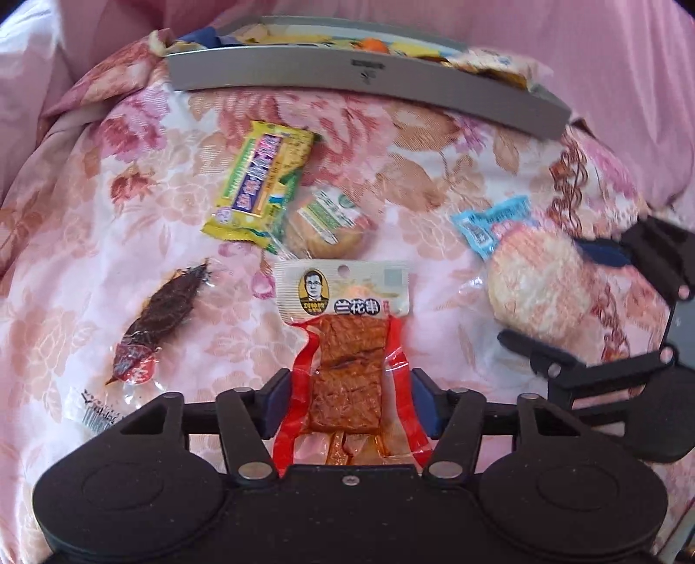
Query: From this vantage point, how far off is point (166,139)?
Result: Somewhere near 22.5 cm.
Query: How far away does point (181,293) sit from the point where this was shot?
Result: Close to 17.0 cm.
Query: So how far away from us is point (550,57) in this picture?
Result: Somewhere near 33.9 cm.
